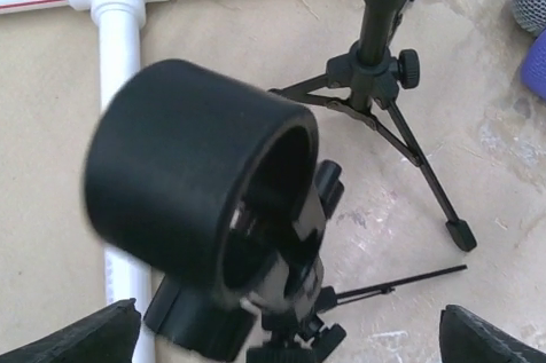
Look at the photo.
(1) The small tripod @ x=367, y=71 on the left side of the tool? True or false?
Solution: False.
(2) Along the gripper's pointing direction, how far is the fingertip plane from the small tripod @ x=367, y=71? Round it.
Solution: About 16 cm.
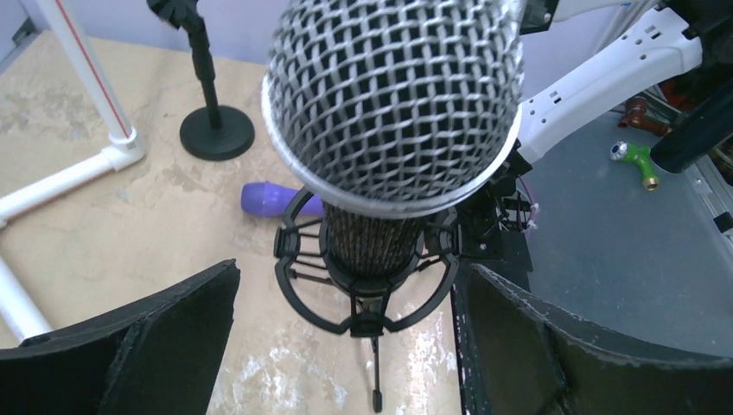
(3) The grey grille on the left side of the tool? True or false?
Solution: False.
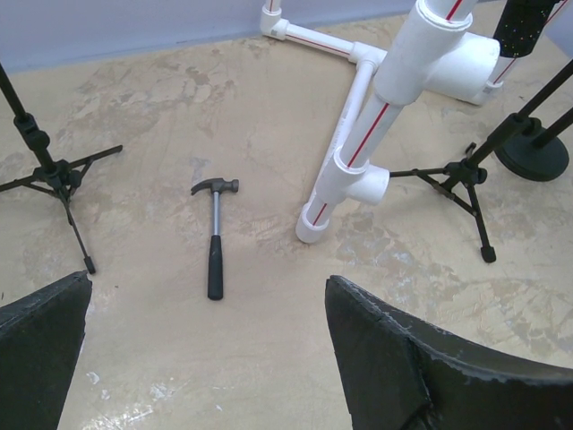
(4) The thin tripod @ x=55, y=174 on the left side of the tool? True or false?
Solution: True.
